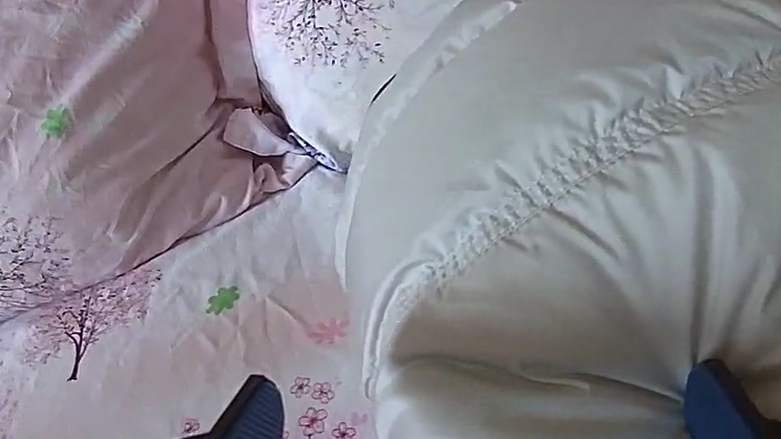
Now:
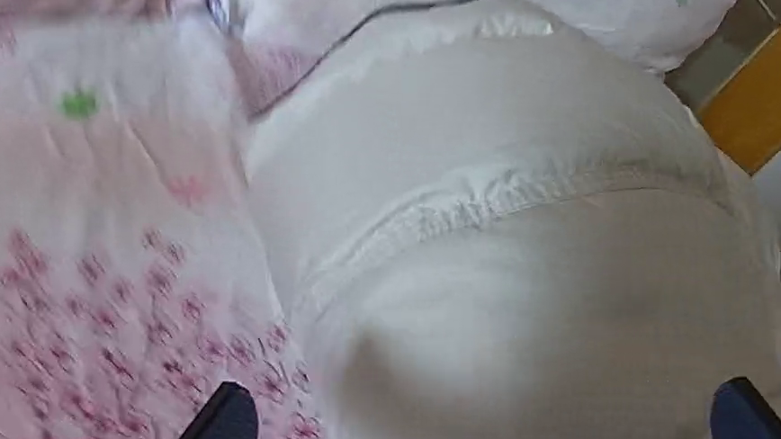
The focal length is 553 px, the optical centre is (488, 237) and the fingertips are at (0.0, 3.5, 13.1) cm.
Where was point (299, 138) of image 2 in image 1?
[354, 223]
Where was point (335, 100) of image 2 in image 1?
[367, 171]
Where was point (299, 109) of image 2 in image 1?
[351, 198]
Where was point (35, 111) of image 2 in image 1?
[188, 321]
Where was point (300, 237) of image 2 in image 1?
[367, 312]
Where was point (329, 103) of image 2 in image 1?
[365, 176]
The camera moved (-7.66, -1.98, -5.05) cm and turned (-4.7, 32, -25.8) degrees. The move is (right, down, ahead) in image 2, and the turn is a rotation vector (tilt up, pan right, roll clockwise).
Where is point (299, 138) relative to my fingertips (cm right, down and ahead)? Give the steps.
In image 1: (354, 223)
Lens distortion: small
Corrected for the turn = (354, 223) rotated by (4.7, -32, 25.8) degrees = (-23, -3)
Shift in x = -23 - 299 = -322 px
Pixels from centre = -23 - 488 = -511 px
Depth = (focal length * move right - pixels from centre * move ahead) / shift = (553 * (-7.66) - (-511) * (-5.05)) / (-322) = (-4235.98 - 2580.55) / (-322) = -6816.53 / (-322) = 21.2 cm
Right of the camera ≈ -7.6 cm
Down from the camera ≈ -4.0 cm
From the fingertips = (right, down, depth) - fingertips = (-7.6, -4.0, 21.2) - (0.0, 3.5, 13.1) = (-7.6, -7.5, 8.1) cm
Would closing now pinch that exact spot? no
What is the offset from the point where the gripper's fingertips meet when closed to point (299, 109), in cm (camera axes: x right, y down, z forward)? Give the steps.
In image 1: (351, 198)
Lens distortion: small
Corrected for the turn = (351, 198) rotated by (4.7, -32, 25.8) degrees = (-11, -36)
Shift in x = -11 - 299 = -310 px
Pixels from centre = -11 - 488 = -499 px
Depth = (focal length * move right - pixels from centre * move ahead) / shift = (553 * (-7.66) - (-499) * (-5.05)) / (-310) = (-4235.98 - 2519.95) / (-310) = -6755.93 / (-310) = 21.8 cm
Right of the camera ≈ -7.9 cm
Down from the camera ≈ -5.4 cm
From the fingertips = (right, down, depth) - fingertips = (-7.9, -5.4, 21.8) - (0.0, 3.5, 13.1) = (-7.9, -8.9, 8.7) cm
Would closing now pinch that exact spot? no
